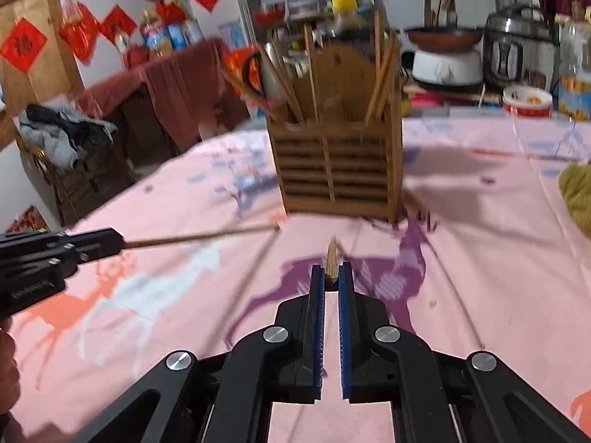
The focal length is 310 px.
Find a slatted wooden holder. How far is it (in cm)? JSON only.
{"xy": [338, 165], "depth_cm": 33.9}
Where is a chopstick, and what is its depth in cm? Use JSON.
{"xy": [255, 228], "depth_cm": 37.1}
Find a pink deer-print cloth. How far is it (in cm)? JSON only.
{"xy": [498, 271], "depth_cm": 24.5}
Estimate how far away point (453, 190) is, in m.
0.377
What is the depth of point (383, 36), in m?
0.235
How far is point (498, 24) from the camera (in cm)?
73.3
